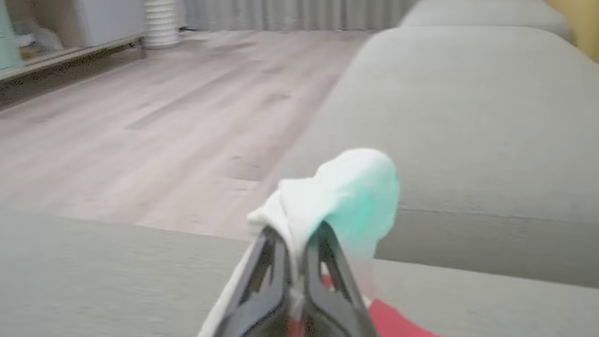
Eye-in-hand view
How far is the spot at pixel x=188, y=158 to the spot at pixel x=366, y=17 in meters? Reply in plain English. The spot at pixel x=188, y=158 and the spot at pixel x=366, y=17 are 2.46 m apart.
The spot at pixel x=366, y=17 or the spot at pixel x=503, y=75, which one's closer? Reply in plain English. In the depth comparison of the spot at pixel x=503, y=75 and the spot at pixel x=366, y=17, the closer one is the spot at pixel x=503, y=75.
How far into the scene is the spot at pixel x=224, y=132, counting from the camera in meters? Reply in plain English. The spot at pixel x=224, y=132 lies at roughly 1.68 m from the camera.
Does the spot at pixel x=526, y=291 appear closer to the camera than the spot at pixel x=247, y=157 in this picture? yep
Range to the spot at pixel x=11, y=99 in meters? Reply in plain English. The distance from the camera to the spot at pixel x=11, y=99 is 2.25 m.
